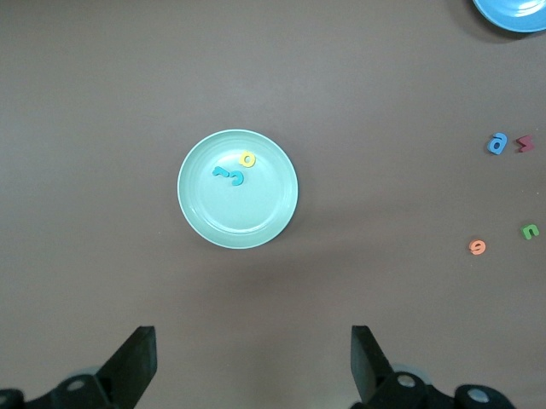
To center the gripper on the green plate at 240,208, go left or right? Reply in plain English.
To reach the green plate at 240,208, the hand has to go left.
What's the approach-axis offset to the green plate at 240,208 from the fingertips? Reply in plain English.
Only counting the approach direction, the green plate at 240,208 is forward of the fingertip plane by 40.5 cm.
